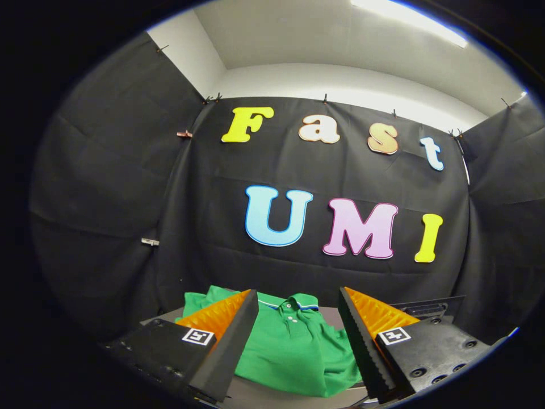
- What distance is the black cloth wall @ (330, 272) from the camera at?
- 85.7 centimeters
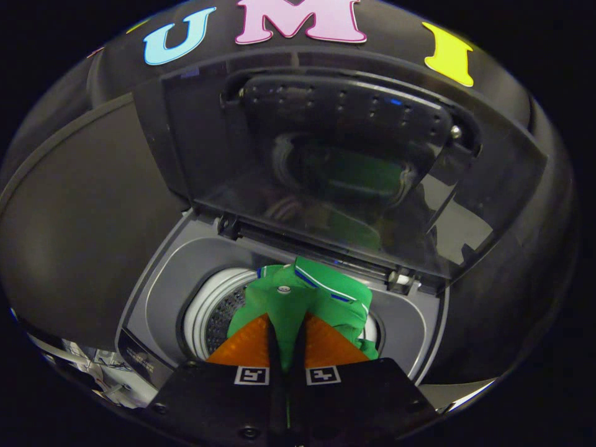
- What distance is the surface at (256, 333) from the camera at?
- 10.2 centimeters
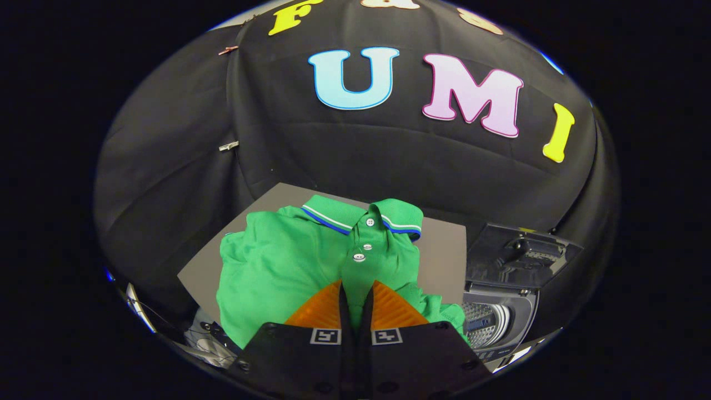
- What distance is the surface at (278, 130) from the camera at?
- 82.1 centimeters
